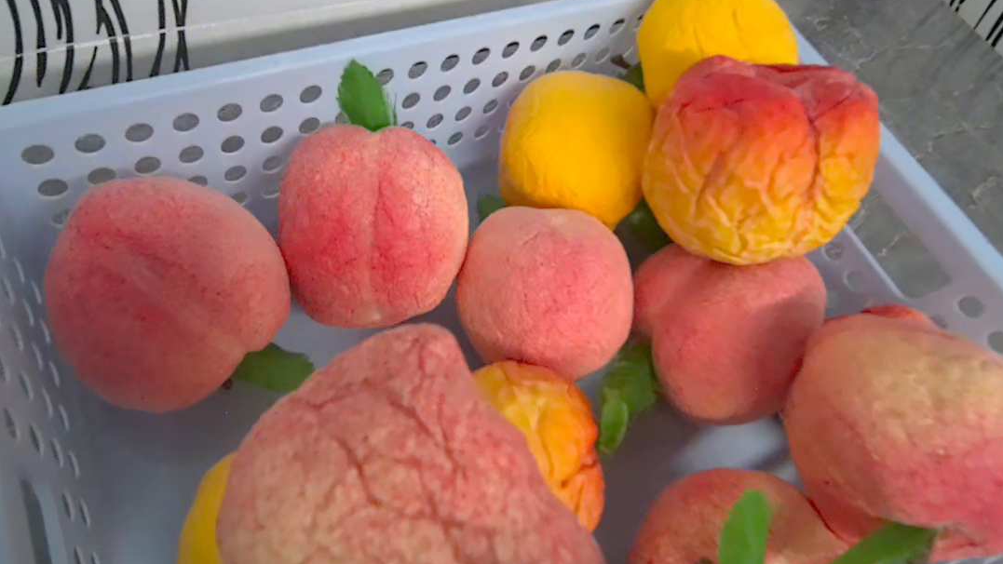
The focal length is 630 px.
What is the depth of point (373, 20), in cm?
36.8
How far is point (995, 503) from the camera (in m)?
0.161
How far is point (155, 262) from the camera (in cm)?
18.1
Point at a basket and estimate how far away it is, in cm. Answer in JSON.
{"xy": [49, 497], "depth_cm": 16.6}
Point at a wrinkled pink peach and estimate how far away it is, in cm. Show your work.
Location: (167, 279)
Opposite edges: (81, 200), (232, 369)
Size in pixels = √((232 - 81)² + (369 - 200)²) = 227 px
True size ≈ 6.5 cm
Distance = focal length × true size / size in pixels = 630 × 6.5 / 227 = 18.0 cm
